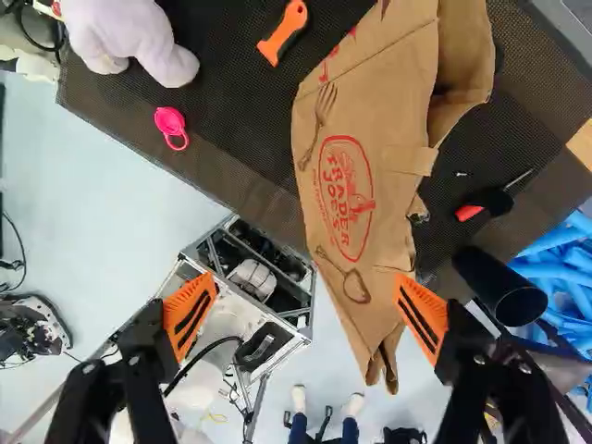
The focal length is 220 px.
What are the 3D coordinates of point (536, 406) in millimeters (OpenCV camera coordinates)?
(91, 69, 81)

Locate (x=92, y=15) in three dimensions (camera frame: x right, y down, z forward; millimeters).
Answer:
(-293, -299, 285)

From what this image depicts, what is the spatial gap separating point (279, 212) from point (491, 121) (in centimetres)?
47.1

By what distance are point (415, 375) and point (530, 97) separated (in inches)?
74.63

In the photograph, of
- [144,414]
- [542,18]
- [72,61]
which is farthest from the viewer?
[72,61]

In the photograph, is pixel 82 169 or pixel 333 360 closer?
pixel 82 169

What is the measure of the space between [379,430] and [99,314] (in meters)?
2.570

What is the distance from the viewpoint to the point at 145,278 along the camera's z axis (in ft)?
4.897

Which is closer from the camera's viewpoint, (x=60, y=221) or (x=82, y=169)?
(x=82, y=169)

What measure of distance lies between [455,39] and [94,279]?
2158 mm

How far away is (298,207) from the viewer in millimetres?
524

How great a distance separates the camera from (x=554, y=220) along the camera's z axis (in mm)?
475

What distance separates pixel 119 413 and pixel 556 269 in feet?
5.544

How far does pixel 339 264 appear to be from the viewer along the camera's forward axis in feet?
1.204

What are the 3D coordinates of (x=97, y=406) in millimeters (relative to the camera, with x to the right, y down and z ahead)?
(-96, 82, 98)

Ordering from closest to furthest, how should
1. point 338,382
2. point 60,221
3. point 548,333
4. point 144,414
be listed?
point 144,414 → point 548,333 → point 60,221 → point 338,382

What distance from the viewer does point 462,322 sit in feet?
0.384

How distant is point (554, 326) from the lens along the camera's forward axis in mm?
1128

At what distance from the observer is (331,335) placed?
155.3 cm

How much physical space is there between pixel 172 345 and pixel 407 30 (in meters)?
0.254

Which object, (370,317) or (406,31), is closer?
(406,31)

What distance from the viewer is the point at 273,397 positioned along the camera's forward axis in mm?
1861

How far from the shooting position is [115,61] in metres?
0.375
